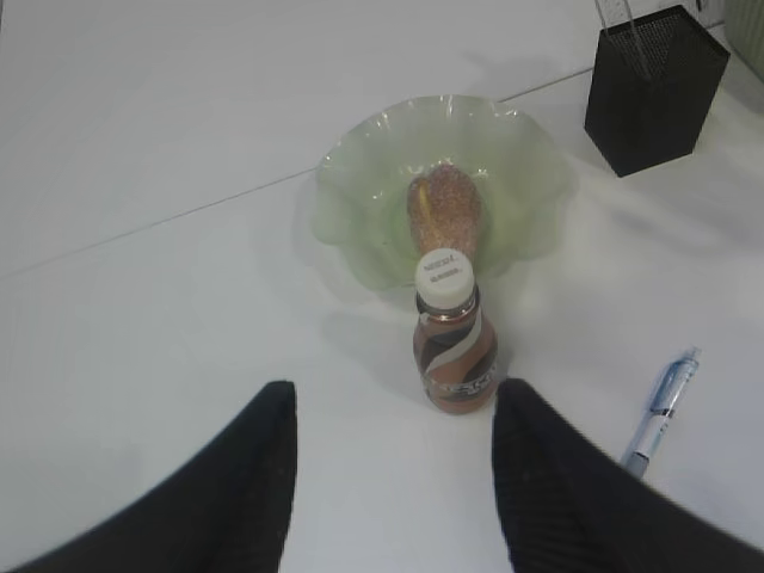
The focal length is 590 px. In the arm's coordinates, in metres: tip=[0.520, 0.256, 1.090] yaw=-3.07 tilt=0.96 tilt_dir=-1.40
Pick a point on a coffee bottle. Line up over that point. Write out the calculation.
Coffee bottle: at (454, 353)
Where the gripper would land: below the picture
Offset right in the picture ≈ 0.009 m
Offset up in the picture ≈ 0.117 m
Picture right, in the arm's axes = (cos(yaw), sin(yaw)) = (cos(-3.07), sin(-3.07)) = (-0.997, -0.072)
Picture up, in the arm's axes = (-sin(yaw), cos(yaw)) = (0.072, -0.997)
Move = offset right × picture right + offset up × picture up = 0.009 × (-0.997, -0.072) + 0.117 × (0.072, -0.997) = (-0.001, -0.117) m
New position = tip + move = (0.520, 0.256) + (-0.001, -0.117) = (0.519, 0.139) m
Length of the move = √((-0.001)² + (-0.117)²) = 0.117 m
Lined up to begin with (within 0.02 m)? 0.117 ≥ 0.02, so no
